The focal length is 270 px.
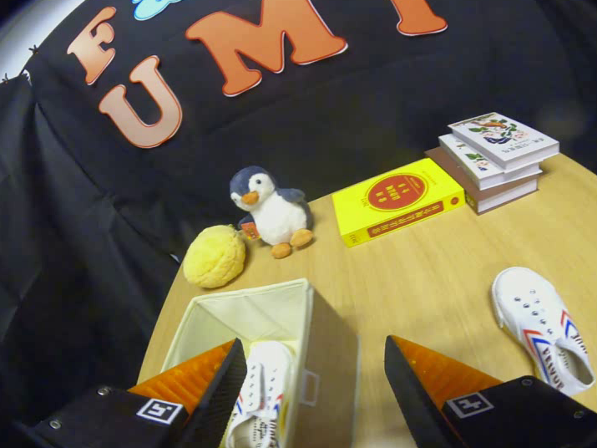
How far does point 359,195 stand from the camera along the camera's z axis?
1.996 ft

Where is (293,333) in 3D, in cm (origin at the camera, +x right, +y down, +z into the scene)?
(-0.9, 18.4, 37.2)

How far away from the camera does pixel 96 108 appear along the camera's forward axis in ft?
2.24

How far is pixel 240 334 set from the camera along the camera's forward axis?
0.40 m

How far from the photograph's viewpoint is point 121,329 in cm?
85.6

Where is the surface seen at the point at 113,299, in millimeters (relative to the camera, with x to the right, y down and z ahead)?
(-740, 335, 873)

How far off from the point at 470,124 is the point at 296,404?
2.397 feet

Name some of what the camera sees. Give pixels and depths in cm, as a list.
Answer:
- desk [436, 288]: 36.5 cm

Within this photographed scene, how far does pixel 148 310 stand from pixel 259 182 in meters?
0.82

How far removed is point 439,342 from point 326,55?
73.4 centimetres

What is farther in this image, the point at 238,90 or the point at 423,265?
the point at 238,90

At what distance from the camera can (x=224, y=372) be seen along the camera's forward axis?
103 mm

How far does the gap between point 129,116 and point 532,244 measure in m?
1.11

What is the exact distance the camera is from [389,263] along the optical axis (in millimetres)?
455

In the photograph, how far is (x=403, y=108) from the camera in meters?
0.64

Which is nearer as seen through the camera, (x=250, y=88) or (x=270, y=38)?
(x=270, y=38)

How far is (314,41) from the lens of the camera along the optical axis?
1.788 ft

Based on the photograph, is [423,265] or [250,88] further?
[250,88]
